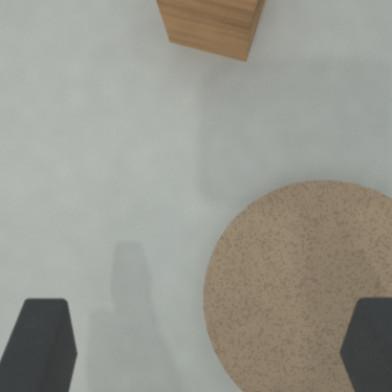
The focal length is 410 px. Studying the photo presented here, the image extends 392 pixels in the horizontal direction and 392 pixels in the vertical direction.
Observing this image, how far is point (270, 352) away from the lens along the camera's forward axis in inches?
6.27

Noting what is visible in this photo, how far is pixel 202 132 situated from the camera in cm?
17.1

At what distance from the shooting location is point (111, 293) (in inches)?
6.68

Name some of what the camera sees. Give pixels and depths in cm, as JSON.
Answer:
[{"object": "coaster", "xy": [312, 292], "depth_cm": 15.9}]

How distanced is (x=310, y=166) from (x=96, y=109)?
0.307 ft

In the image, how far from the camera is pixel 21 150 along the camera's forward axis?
0.579 ft

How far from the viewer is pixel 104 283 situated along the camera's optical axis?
6.70 inches

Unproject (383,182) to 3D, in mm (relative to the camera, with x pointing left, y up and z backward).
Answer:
(-74, 5, -164)

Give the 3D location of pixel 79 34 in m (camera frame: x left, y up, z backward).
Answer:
(0.052, 0.072, -0.178)

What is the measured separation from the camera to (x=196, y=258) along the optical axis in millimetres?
168

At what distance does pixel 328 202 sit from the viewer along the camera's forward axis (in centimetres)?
16.1

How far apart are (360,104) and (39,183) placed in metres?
0.139

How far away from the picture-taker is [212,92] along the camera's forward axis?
171 mm
